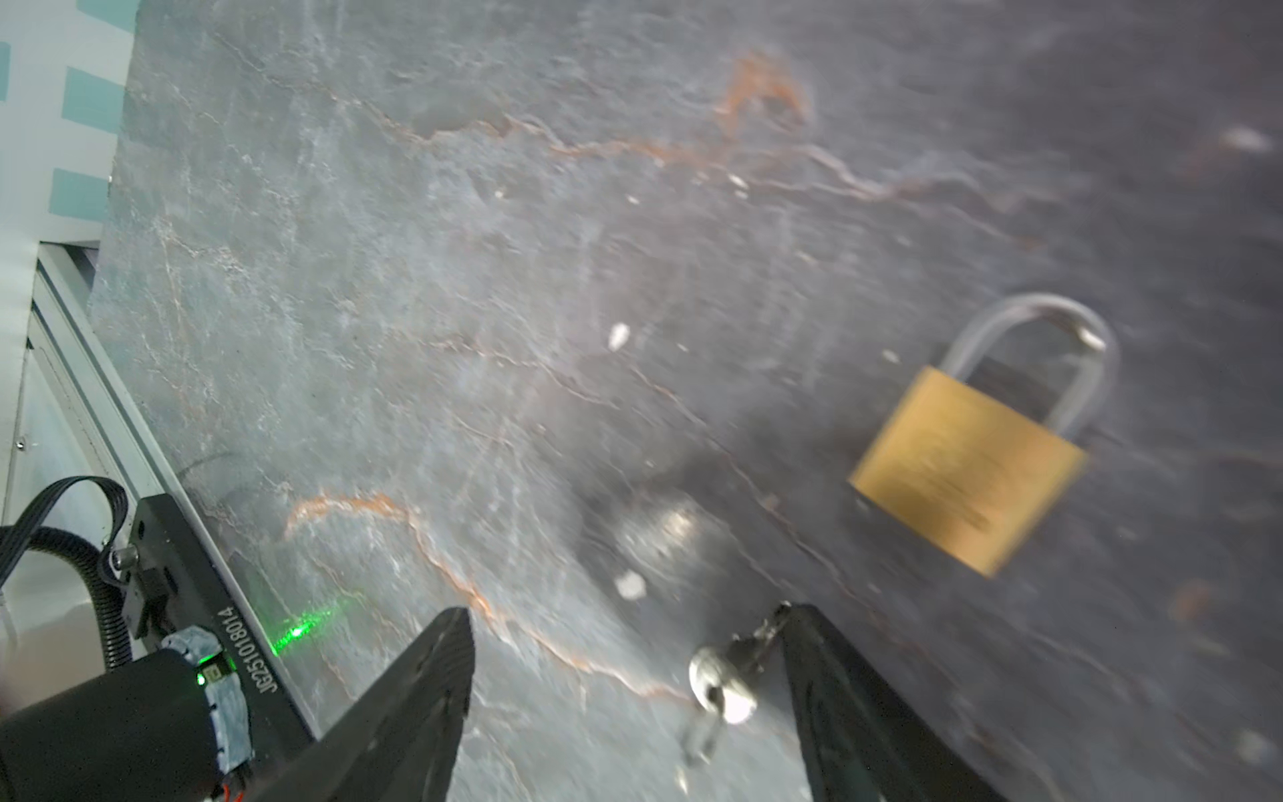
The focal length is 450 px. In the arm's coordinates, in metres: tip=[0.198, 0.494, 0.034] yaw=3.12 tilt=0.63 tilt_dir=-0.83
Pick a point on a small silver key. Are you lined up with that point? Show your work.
Small silver key: at (718, 682)
Going straight down, the gripper lands at: (661, 598)
Error right in the image ≈ 0.014 m
Error up in the image ≈ -0.017 m
Image right, in the arm's axes = (cos(yaw), sin(yaw)) = (cos(3.12), sin(3.12)) = (-1.000, 0.022)
Image up, in the arm's axes = (-sin(yaw), cos(yaw)) = (-0.022, -1.000)
Move = error right × image right + error up × image up = 0.014 × (-1.000, 0.022) + (-0.017) × (-0.022, -1.000) = (-0.014, 0.017) m
New position = tip + move = (0.198, 0.494) + (-0.014, 0.017) = (0.184, 0.511) m
Length of the move = √((-0.014)² + 0.017²) = 0.022 m
Lined up (within 0.02 m)? 0.022 ≥ 0.02, so no
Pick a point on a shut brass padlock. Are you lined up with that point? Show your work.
Shut brass padlock: at (967, 462)
Going straight down, the gripper lands at: (661, 598)
Error right in the image ≈ 0.059 m
Error up in the image ≈ 0.038 m
Image right, in the arm's axes = (cos(yaw), sin(yaw)) = (cos(3.12), sin(3.12)) = (-1.000, 0.022)
Image up, in the arm's axes = (-sin(yaw), cos(yaw)) = (-0.022, -1.000)
Move = error right × image right + error up × image up = 0.059 × (-1.000, 0.022) + 0.038 × (-0.022, -1.000) = (-0.060, -0.037) m
New position = tip + move = (0.198, 0.494) + (-0.060, -0.037) = (0.138, 0.457) m
Length of the move = √((-0.060)² + (-0.037)²) = 0.070 m
Lined up (within 0.02 m)? 0.070 ≥ 0.02, so no
